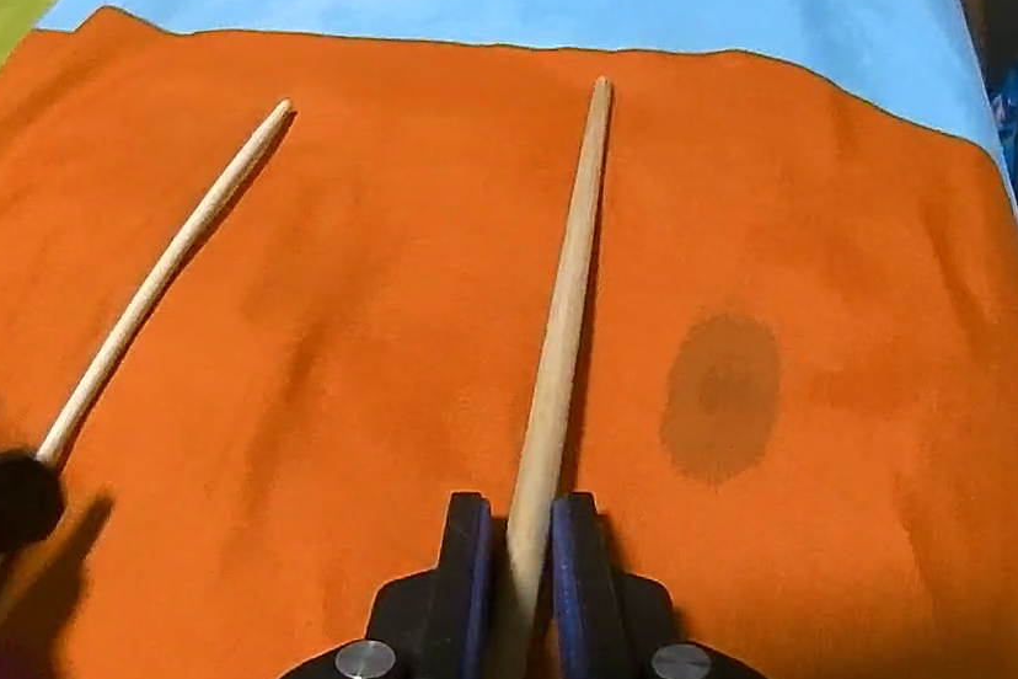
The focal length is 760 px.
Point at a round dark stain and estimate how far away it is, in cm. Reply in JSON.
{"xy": [723, 402], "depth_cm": 13.0}
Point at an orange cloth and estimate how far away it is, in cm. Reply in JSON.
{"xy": [828, 544], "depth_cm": 11.2}
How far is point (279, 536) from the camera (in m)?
0.130
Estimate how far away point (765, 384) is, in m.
0.130
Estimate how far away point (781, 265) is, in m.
0.142
